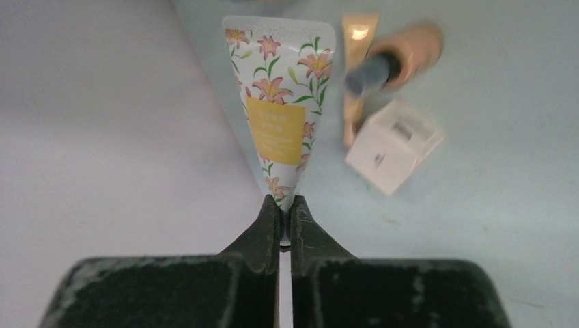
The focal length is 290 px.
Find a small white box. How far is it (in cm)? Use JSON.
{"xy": [399, 138], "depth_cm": 23.9}
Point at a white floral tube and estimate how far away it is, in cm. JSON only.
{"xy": [282, 131], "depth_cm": 9.4}
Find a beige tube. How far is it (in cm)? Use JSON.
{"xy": [358, 24], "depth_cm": 24.7}
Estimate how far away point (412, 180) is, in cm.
29.8
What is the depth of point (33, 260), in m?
0.360
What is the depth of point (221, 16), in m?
0.385
